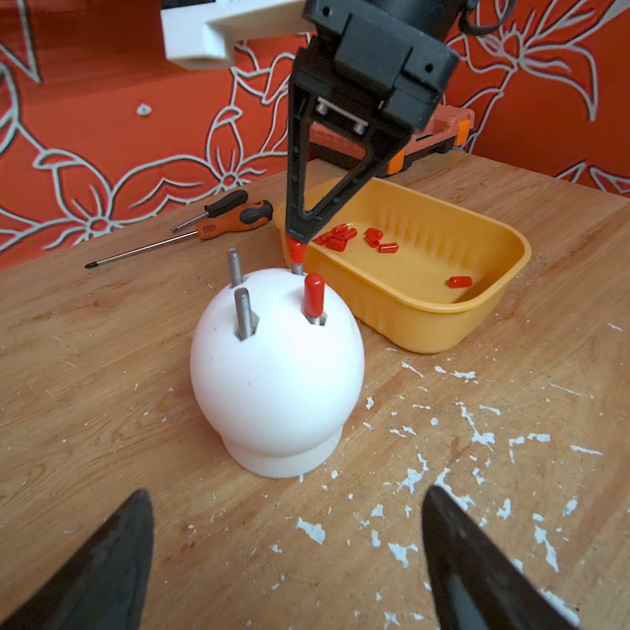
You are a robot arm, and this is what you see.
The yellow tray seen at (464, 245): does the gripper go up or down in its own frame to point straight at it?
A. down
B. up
A

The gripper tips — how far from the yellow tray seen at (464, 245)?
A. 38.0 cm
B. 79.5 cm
A

